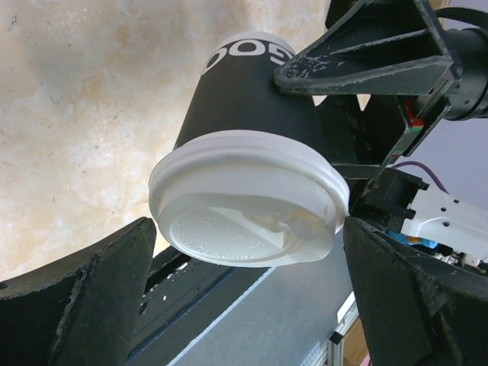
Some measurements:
Prompt: gripper aperture needed for the lid @ column 250, row 194?
Response: 0.086 m

Prompt: What is the depth value of the lid @ column 250, row 194?
Response: 0.125 m

